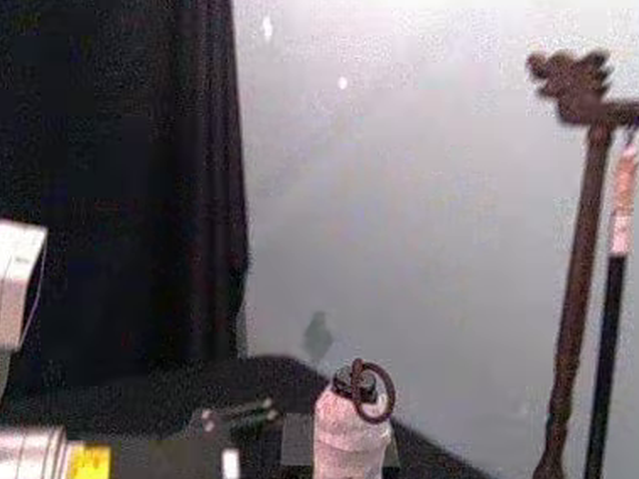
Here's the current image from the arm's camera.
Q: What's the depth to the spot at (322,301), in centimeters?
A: Approximately 85.6 centimeters.
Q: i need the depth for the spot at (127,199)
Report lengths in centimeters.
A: I'd estimate 95.6 centimeters.
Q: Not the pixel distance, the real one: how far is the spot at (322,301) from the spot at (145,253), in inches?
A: Best guess: 11.7 inches.
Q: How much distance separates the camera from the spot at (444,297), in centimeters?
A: Maybe 66.9 centimeters.
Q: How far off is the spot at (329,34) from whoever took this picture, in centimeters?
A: 79.1 centimeters, roughly.
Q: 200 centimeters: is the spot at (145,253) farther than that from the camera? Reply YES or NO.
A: NO
